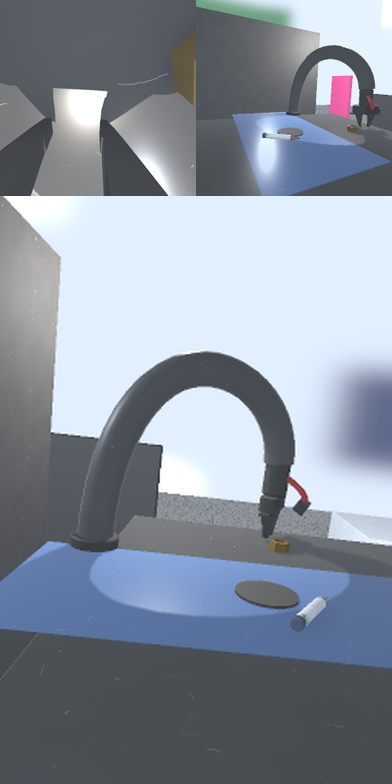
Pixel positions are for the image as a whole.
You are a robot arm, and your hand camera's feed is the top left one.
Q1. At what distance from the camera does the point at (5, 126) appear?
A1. The depth is 0.104 meters.

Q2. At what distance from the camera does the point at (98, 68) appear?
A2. The depth is 0.082 meters.

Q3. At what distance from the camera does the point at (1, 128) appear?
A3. The depth is 0.105 meters.

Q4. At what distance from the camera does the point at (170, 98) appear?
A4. The depth is 0.091 meters.

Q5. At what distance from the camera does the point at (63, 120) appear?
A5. The depth is 0.101 meters.

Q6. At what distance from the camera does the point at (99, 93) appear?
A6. The depth is 0.090 meters.

